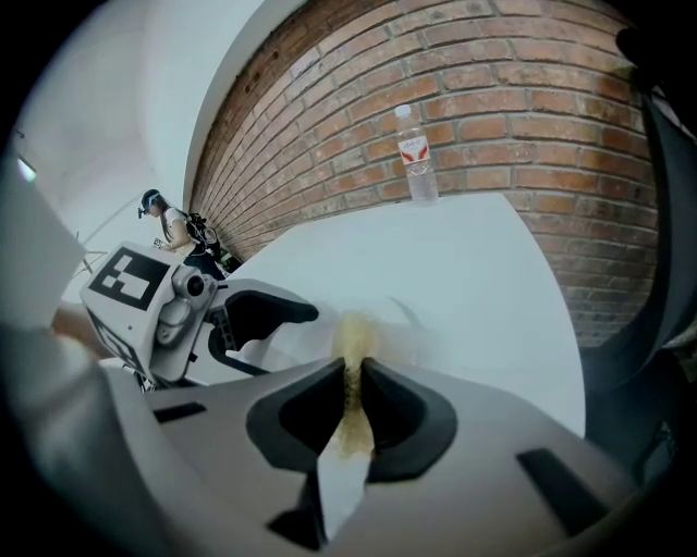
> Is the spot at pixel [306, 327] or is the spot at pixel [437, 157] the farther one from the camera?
spot at pixel [437, 157]
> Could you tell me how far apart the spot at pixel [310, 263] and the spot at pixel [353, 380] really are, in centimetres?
27
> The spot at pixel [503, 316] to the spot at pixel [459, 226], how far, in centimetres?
18
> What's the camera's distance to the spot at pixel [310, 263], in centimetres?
34
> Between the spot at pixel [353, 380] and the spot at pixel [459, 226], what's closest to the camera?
spot at pixel [353, 380]
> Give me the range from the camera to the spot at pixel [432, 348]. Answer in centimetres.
12
